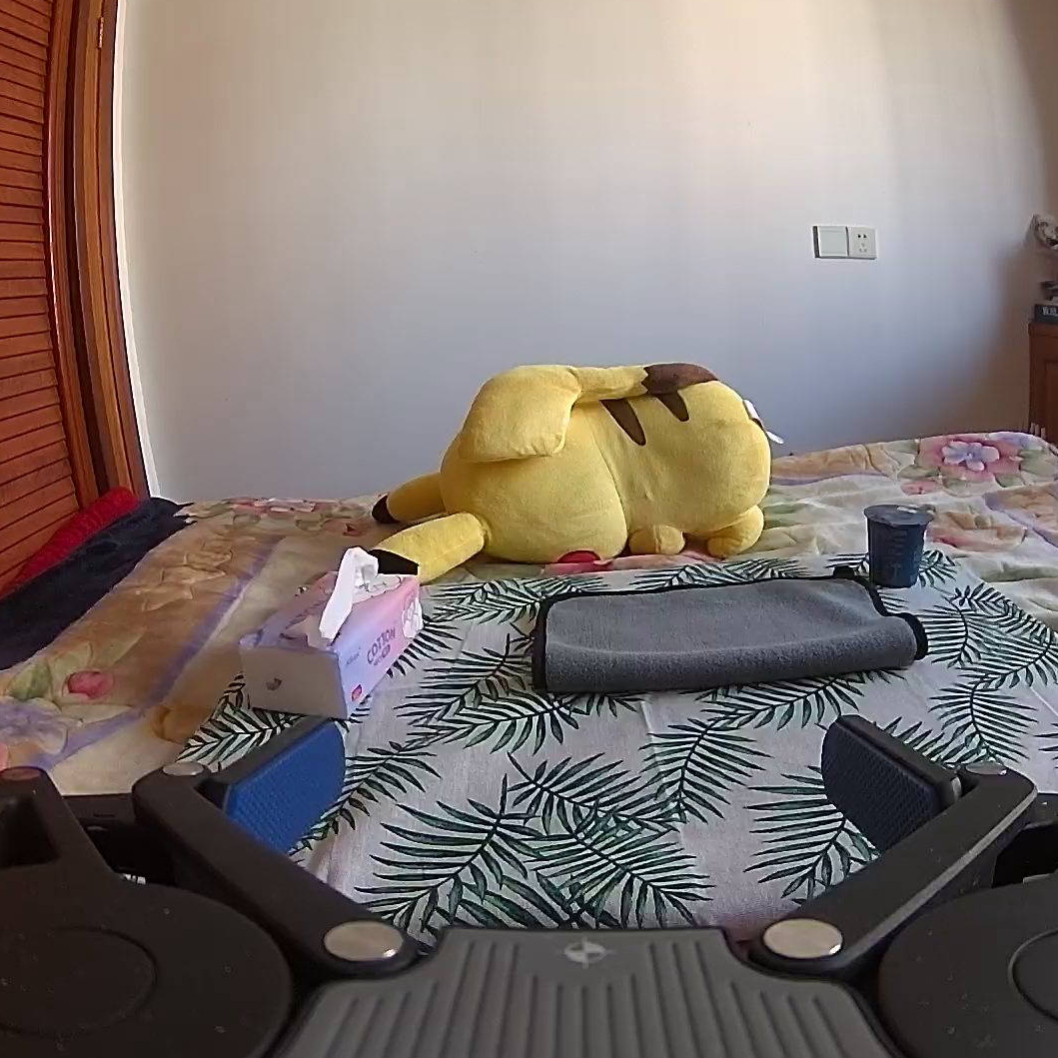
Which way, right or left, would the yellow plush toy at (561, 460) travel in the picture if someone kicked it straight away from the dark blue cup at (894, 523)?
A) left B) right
A) left
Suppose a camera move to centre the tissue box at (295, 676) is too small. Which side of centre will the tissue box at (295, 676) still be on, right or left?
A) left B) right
A) left
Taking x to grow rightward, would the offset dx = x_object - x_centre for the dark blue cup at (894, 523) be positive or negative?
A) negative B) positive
B) positive
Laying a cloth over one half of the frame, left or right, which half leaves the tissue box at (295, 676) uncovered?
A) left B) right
B) right
